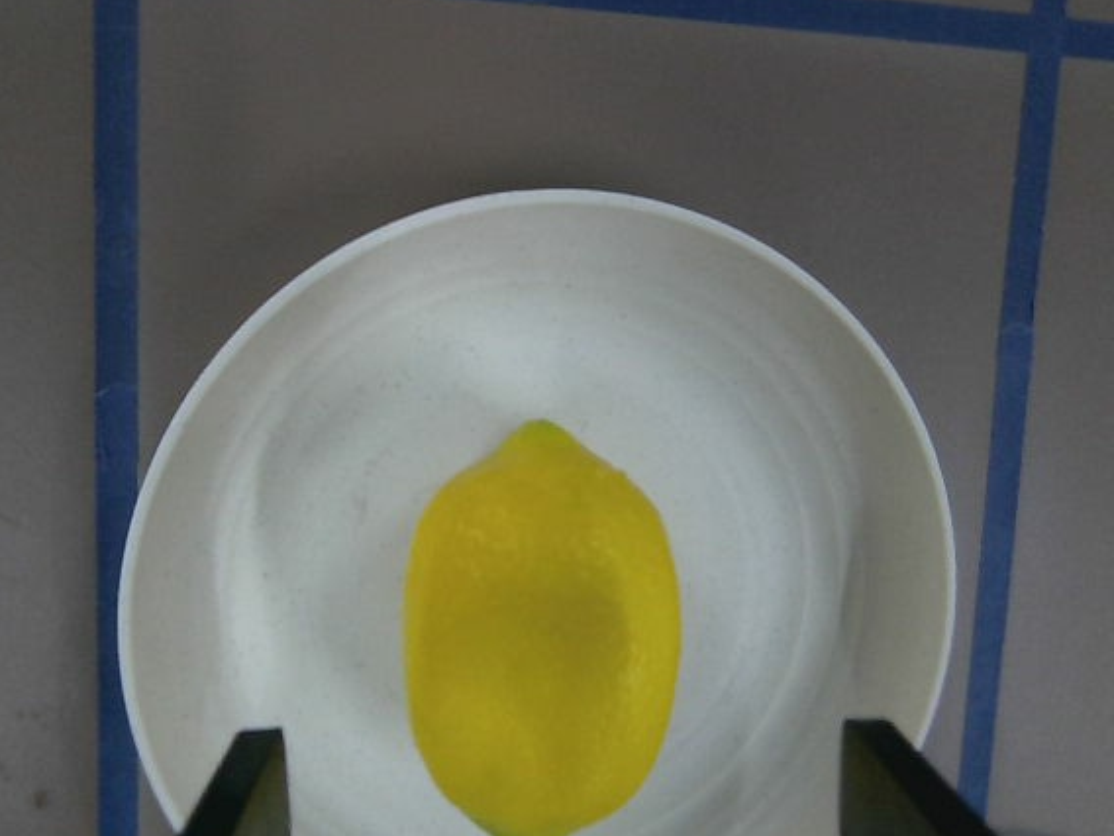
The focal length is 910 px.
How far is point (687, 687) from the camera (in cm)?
24.5
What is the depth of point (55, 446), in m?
0.222
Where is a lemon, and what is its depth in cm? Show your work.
Position in the image: (540, 593)
Edges: (406, 639), (679, 639)
Span in pixels = 679 - 406 = 273 px
Physical span: about 5.6 cm
Depth = focal length * physical span / span in pixels = 910 * 5.6 / 273 = 18.7 cm
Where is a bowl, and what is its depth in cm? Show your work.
Position in the image: (628, 318)
Edges: (130, 538), (952, 538)
Span in pixels = 952 - 130 = 822 px
Physical span: about 19.3 cm
Depth = focal length * physical span / span in pixels = 910 * 19.3 / 822 = 21.4 cm
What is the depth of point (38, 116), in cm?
21.3
